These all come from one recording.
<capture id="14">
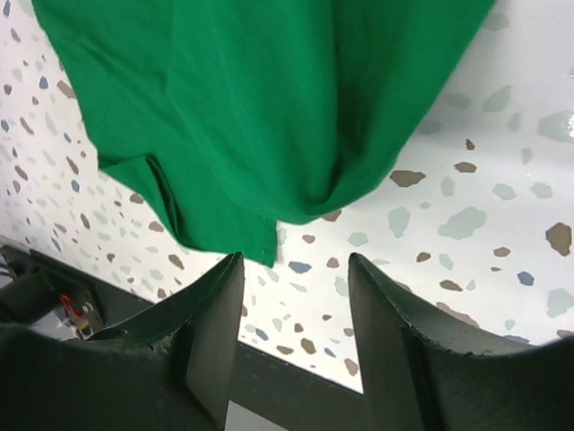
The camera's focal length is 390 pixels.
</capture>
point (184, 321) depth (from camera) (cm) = 8.2
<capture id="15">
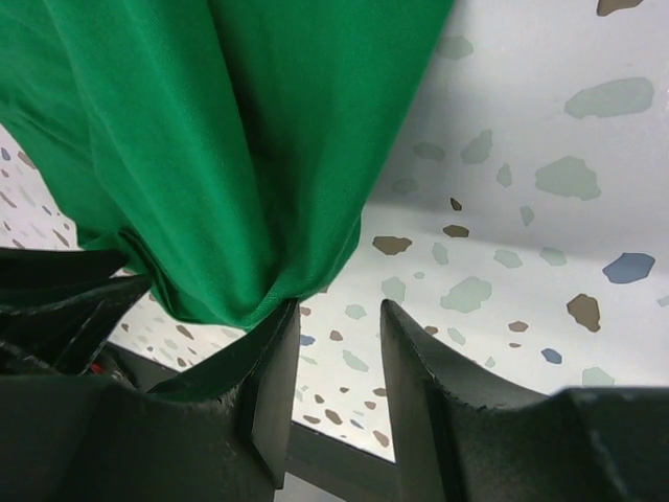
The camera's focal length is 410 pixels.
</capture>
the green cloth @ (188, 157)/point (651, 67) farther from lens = green cloth @ (188, 157)
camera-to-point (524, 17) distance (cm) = 11.2
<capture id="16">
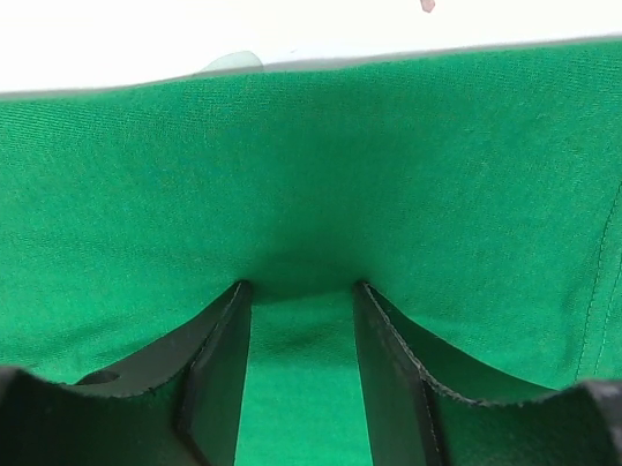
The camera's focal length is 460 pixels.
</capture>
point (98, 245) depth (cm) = 13.7
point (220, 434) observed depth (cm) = 9.8
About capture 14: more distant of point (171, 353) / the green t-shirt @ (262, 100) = green t-shirt @ (262, 100)
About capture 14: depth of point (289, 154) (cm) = 16.6
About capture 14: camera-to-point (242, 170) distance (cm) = 19.6
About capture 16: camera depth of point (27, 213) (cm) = 13.0
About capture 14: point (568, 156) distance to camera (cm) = 16.9
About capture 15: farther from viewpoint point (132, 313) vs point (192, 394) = point (132, 313)
